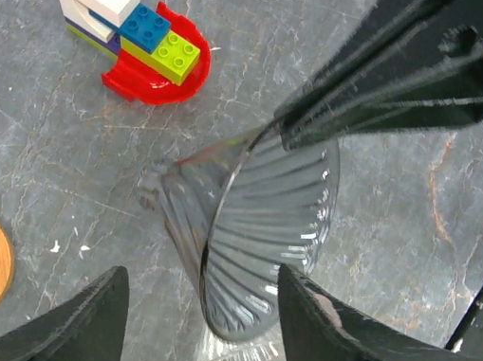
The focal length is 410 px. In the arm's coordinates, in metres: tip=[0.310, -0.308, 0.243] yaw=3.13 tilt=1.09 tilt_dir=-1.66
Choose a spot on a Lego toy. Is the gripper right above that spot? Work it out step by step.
Lego toy: at (174, 59)
Going straight down, the gripper lands at: (199, 276)
Error right in the picture ~ 0.001 m
Error up in the picture ~ 0.201 m
Picture right, in the arm's axes = (cos(yaw), sin(yaw)) = (cos(3.13), sin(3.13)) = (-1.000, 0.012)
Picture up, in the arm's axes = (-sin(yaw), cos(yaw)) = (-0.012, -1.000)
Move = error right * picture right + error up * picture up = 0.001 * (-1.000, 0.012) + 0.201 * (-0.012, -1.000) = (-0.003, -0.201) m
Goal = tip + move = (0.310, -0.308) + (-0.003, -0.201) = (0.307, -0.509) m
Length of the move = sqrt((-0.003)**2 + (-0.201)**2) = 0.201 m
Lined up (within 0.02 m)? 0.201 >= 0.02, so no
